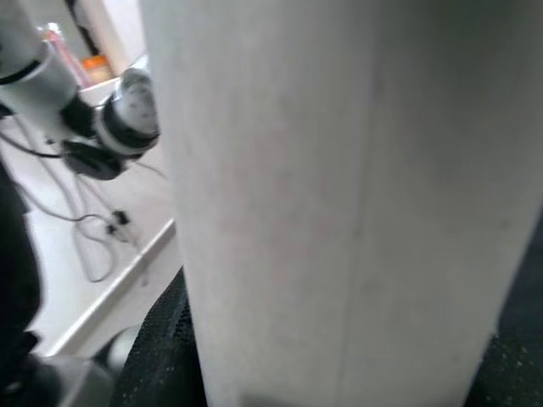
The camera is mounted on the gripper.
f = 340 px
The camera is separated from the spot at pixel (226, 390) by 2.5 inches.
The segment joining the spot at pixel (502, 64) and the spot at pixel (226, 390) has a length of 2.6 inches.
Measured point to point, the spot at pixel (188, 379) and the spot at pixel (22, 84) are 13.9 inches apart.
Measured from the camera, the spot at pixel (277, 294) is 2.2 inches away.
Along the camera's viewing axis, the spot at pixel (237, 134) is 1.9 inches out.
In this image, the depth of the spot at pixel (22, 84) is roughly 12.3 inches.
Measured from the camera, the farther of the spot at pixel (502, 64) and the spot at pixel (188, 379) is the spot at pixel (188, 379).
